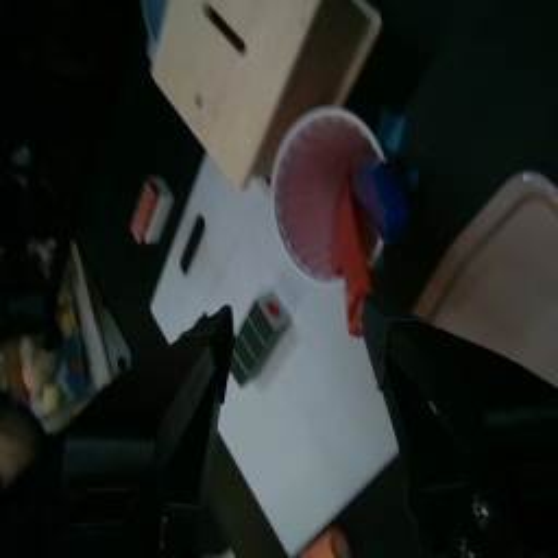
**If I'm looking through this camera, how far away is point x=458, y=195 (cm)? Leave out the unit.**
29.3

**Depth to point x=275, y=522, please. Report lengths in cm. Leave out the unit.**
49.3

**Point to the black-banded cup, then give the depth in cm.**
no black-banded cup in this image

